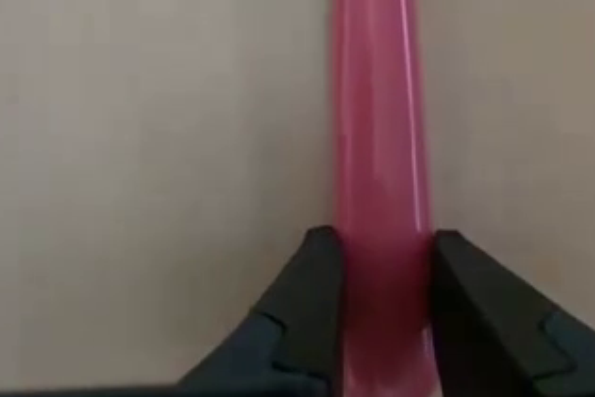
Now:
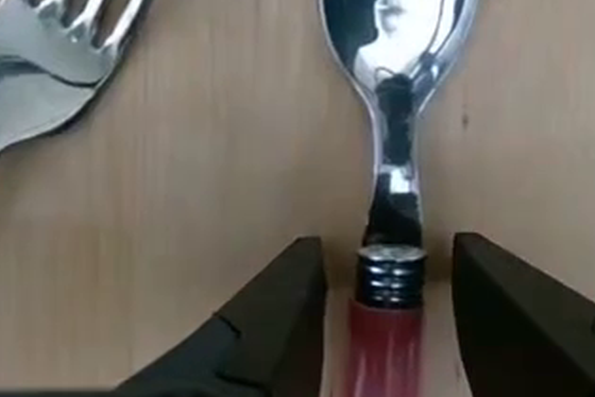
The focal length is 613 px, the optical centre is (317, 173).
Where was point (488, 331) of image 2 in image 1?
on the gripper
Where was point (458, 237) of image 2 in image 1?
on the gripper
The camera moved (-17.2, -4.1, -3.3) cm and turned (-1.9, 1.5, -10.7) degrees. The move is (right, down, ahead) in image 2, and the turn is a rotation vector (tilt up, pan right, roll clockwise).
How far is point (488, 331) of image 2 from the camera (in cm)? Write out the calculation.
In image 1: it moves with the camera, so can't triangulate
Depth: about 8.4 cm
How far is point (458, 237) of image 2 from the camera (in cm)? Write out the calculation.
In image 1: it moves with the camera, so can't triangulate
Depth: about 10.6 cm
